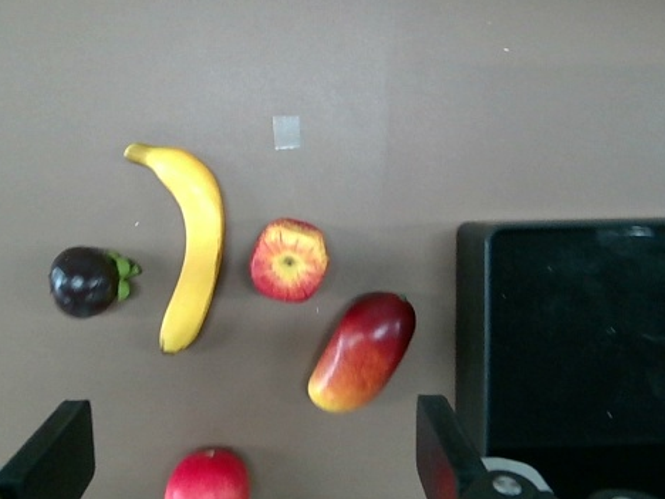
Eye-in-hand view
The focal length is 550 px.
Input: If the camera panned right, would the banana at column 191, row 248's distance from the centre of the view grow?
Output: Yes.
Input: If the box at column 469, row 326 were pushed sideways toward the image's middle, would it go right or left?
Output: Left.
